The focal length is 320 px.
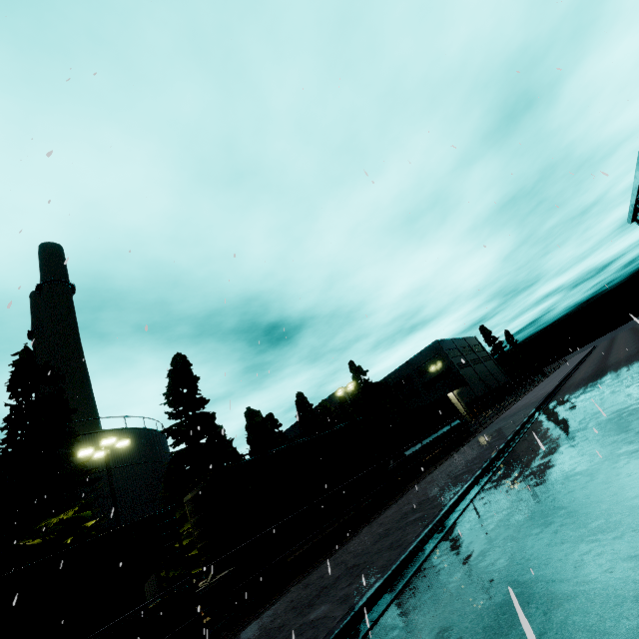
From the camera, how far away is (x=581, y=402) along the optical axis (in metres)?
17.6

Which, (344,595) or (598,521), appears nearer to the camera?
(598,521)

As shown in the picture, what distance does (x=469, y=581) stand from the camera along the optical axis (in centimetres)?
612

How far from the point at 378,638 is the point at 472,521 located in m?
4.56

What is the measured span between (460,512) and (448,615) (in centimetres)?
544

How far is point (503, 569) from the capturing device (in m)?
5.89

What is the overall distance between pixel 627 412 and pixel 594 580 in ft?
31.9

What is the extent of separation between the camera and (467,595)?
5715 mm

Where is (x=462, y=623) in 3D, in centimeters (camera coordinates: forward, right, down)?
(505, 226, 480)

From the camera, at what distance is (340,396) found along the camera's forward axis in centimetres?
4966

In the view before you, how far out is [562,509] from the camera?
6906 millimetres

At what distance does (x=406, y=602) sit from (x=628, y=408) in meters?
11.0

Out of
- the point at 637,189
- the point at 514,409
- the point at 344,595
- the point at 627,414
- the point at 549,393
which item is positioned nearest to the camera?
the point at 344,595

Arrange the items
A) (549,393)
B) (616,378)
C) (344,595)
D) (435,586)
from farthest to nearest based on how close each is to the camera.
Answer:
1. (549,393)
2. (616,378)
3. (344,595)
4. (435,586)

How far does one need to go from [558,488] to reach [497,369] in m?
76.8

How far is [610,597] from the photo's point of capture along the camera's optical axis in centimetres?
400

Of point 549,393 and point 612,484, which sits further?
point 549,393

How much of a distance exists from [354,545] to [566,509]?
8465 millimetres

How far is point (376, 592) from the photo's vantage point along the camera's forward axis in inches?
288

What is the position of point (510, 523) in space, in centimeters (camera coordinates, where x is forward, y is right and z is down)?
(762, 456, 487)

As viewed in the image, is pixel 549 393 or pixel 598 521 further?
pixel 549 393

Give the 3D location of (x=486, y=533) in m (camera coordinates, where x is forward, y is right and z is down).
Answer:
(7.81, 4.09, 5.23)

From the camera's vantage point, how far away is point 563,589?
4.58 metres
